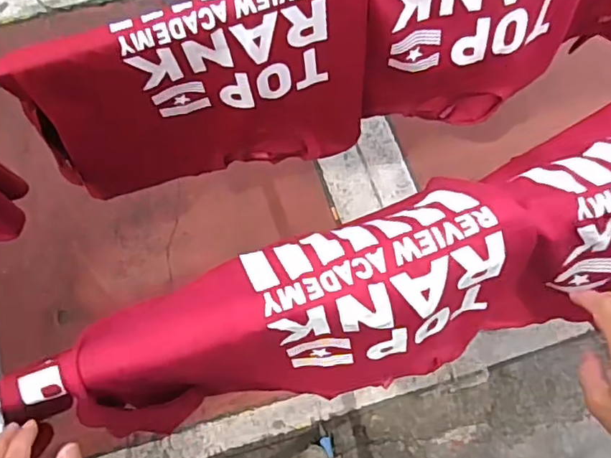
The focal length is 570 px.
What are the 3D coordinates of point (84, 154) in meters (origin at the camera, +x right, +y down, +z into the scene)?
(-0.294, -0.099, 0.742)

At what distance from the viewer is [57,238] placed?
1.211 meters

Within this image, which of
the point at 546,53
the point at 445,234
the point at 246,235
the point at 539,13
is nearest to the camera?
the point at 445,234

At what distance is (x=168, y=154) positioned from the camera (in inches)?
32.37

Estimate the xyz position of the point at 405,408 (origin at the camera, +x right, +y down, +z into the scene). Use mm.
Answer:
(204, 369, 1179)

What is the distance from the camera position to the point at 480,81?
80.9 centimetres

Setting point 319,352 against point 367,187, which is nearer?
point 319,352

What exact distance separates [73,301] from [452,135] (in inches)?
37.67

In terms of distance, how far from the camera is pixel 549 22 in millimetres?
764

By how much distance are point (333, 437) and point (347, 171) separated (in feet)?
1.923

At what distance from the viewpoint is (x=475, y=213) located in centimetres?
54.2

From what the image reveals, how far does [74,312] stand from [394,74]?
32.38 inches

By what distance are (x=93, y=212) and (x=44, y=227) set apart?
0.347ft

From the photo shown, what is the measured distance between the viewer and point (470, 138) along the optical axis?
140.3cm

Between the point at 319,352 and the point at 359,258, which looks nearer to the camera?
the point at 359,258

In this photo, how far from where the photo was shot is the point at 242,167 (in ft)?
4.260

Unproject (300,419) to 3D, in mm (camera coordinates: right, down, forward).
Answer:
(-12, 389, 1167)

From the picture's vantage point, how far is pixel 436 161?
141.2 cm

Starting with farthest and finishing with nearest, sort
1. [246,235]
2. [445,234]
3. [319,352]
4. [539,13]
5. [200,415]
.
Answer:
[246,235], [200,415], [539,13], [319,352], [445,234]

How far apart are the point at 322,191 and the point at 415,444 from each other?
575 millimetres

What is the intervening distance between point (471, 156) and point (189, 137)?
0.835 m

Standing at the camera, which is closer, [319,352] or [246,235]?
[319,352]

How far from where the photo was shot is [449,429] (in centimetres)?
117.6
